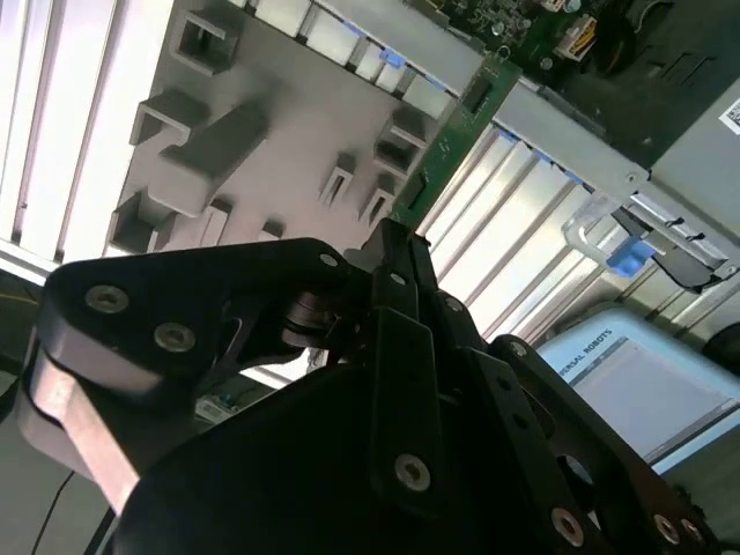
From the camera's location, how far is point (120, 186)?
392 mm

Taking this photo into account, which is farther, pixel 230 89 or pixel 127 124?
pixel 127 124

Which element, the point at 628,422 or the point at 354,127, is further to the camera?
the point at 628,422

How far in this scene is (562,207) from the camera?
0.383m

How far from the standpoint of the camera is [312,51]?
0.325 meters

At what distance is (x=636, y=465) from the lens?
9.5cm

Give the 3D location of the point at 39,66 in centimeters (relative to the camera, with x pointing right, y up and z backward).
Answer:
(-24.9, 15.7, -34.3)

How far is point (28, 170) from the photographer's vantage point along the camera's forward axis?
1.275ft

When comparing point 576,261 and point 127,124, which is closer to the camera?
point 127,124

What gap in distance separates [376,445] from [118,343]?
0.136ft

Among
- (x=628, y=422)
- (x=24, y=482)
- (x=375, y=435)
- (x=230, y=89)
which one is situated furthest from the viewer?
(x=24, y=482)

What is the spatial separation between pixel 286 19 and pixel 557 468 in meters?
0.333

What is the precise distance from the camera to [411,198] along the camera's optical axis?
0.170 meters

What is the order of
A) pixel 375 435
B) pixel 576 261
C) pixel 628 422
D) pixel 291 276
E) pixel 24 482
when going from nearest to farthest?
1. pixel 375 435
2. pixel 291 276
3. pixel 576 261
4. pixel 628 422
5. pixel 24 482

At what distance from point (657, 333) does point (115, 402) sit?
1.501ft

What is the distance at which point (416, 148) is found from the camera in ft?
1.070

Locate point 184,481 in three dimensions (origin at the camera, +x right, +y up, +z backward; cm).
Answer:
(-2.3, -2.6, -5.7)

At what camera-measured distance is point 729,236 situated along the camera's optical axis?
0.689 feet

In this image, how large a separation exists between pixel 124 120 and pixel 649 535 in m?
0.408

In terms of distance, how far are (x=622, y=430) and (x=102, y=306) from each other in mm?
551

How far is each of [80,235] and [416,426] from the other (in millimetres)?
446

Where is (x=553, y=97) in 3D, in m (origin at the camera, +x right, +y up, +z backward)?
(0.089, 0.085, -0.219)

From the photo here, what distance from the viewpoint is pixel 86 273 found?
0.254ft
